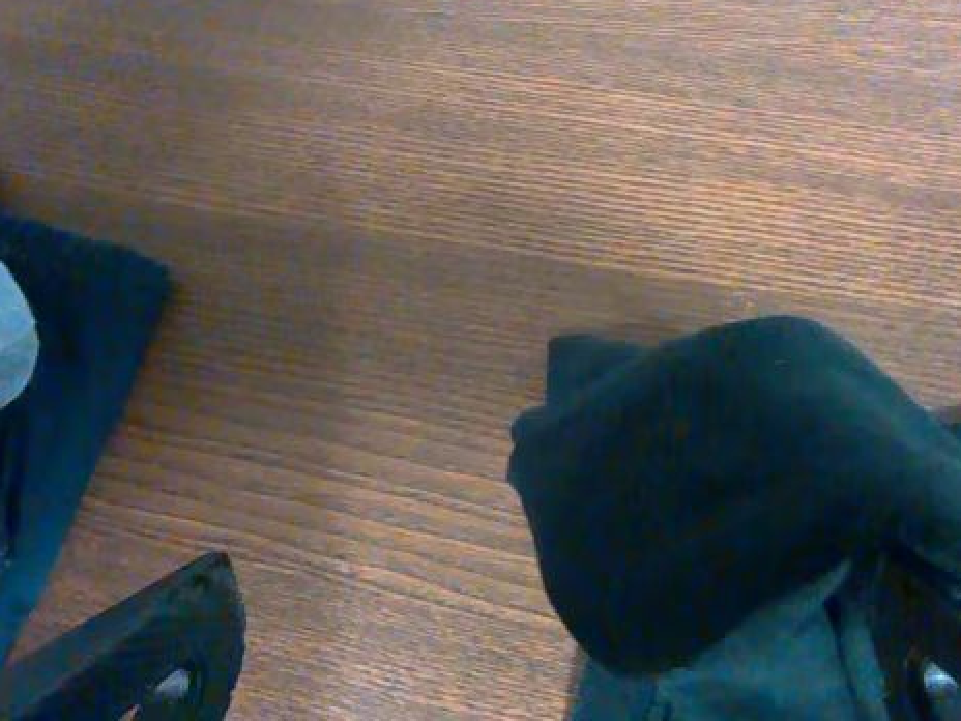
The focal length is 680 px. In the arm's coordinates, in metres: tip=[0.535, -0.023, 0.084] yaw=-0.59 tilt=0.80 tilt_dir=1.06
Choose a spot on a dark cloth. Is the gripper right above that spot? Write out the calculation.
Dark cloth: at (9, 460)
Going straight down, the gripper lands at: (581, 588)
Gap right in the image ≈ -0.148 m
Gap up in the image ≈ 0.029 m
Image right, in the arm's axes = (cos(yaw), sin(yaw)) = (cos(-0.59), sin(-0.59)) = (0.831, -0.556)
Image up, in the arm's axes = (-sin(yaw), cos(yaw)) = (0.556, 0.831)
Move = gap right × image right + gap up × image up = -0.148 × (0.831, -0.556) + 0.029 × (0.556, 0.831) = (-0.107, 0.106) m
Target = tip + move = (0.535, -0.023) + (-0.107, 0.106) = (0.428, 0.083) m
Distance to move = √((-0.107)² + 0.106²) = 0.151 m
Lined up (within 0.02 m)? 0.151 ≥ 0.02, so no
